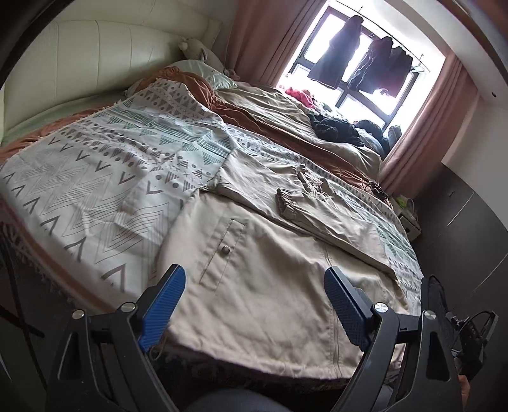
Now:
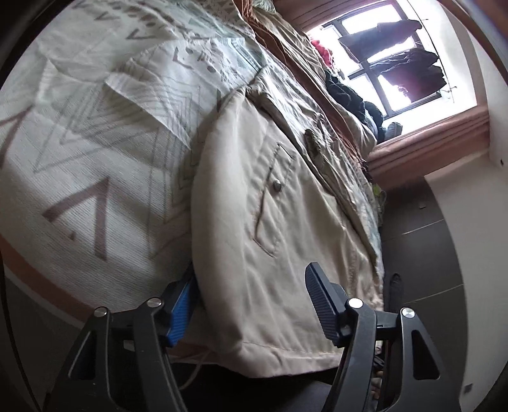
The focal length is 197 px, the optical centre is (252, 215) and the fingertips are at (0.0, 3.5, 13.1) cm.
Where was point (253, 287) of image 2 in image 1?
[191, 307]
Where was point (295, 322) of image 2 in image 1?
[235, 332]
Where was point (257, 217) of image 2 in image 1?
[203, 272]
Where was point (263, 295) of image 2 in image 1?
[200, 313]
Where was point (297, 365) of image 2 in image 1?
[223, 354]
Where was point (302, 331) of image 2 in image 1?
[243, 339]
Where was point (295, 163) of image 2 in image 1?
[247, 228]
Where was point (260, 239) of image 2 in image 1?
[204, 283]
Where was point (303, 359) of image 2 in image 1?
[234, 354]
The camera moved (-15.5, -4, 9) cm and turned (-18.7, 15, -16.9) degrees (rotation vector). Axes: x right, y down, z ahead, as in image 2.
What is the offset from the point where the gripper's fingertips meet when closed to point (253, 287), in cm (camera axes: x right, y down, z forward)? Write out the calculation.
In image 1: (191, 307)
Lens distortion: too large to triangulate
Depth ≈ 12.3 cm
Right of the camera ≈ 0.1 cm
Down from the camera ≈ 4.8 cm
Offset = (right, down, depth) - fingertips = (0.1, 4.8, 12.3) - (0.0, 3.5, 13.1) = (0.1, 1.3, -0.8) cm
If I closed now, would that point be between the fingertips? maybe
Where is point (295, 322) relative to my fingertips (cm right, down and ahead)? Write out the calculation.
In image 1: (235, 332)
Lens distortion: too large to triangulate
Depth ≈ 15.2 cm
Right of the camera ≈ 3.8 cm
Down from the camera ≈ 9.5 cm
Offset = (right, down, depth) - fingertips = (3.8, 9.5, 15.2) - (0.0, 3.5, 13.1) = (3.8, 6.0, 2.1) cm
If I closed now, would that point be between the fingertips? no
